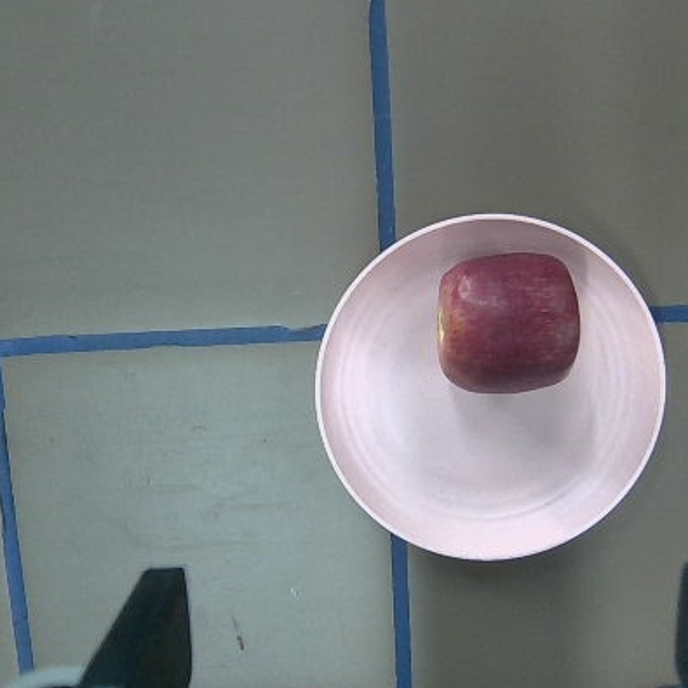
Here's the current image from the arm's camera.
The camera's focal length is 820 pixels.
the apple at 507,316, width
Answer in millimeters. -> 69 millimeters
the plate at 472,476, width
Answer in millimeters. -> 196 millimeters
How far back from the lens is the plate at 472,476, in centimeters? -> 48.5 centimeters
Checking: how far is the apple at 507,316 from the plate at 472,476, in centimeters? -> 12.6 centimeters
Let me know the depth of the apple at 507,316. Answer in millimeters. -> 394 millimeters
